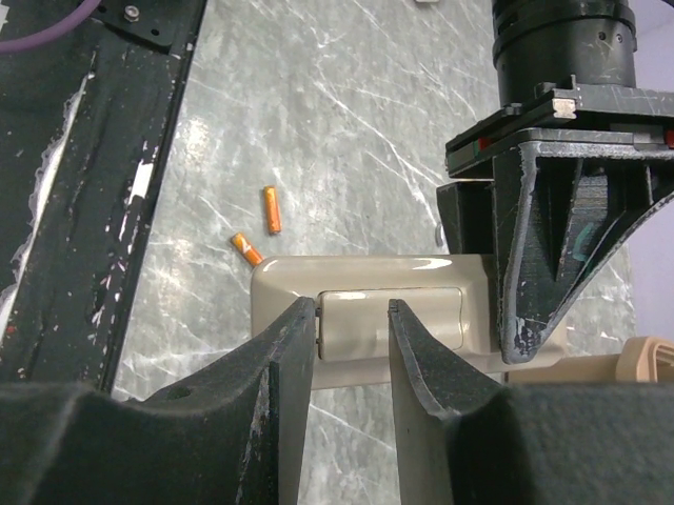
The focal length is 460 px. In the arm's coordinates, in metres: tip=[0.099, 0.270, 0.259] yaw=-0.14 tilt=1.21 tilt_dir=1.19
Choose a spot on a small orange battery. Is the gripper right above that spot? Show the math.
Small orange battery: at (275, 225)
Spot straight below the gripper: (338, 310)
Offset right in the image ≈ 0.062 m, ignoring height (the point only appears left of the landing spot because of the viewpoint)
Offset up in the image ≈ 0.109 m
Image right, in the arm's axes = (cos(yaw), sin(yaw)) = (cos(-0.14), sin(-0.14)) = (0.990, -0.140)
Image up, in the arm's axes = (-sin(yaw), cos(yaw)) = (0.140, 0.990)
Move = offset right · image right + offset up · image up = 0.062 · (0.990, -0.140) + 0.109 · (0.140, 0.990) = (0.077, 0.099) m
Target = tip + move = (0.099, 0.270) + (0.077, 0.099) = (0.176, 0.369) m
Distance to move = √(0.077² + 0.099²) = 0.125 m
Lined up (within 0.02 m)? 0.125 ≥ 0.02, so no
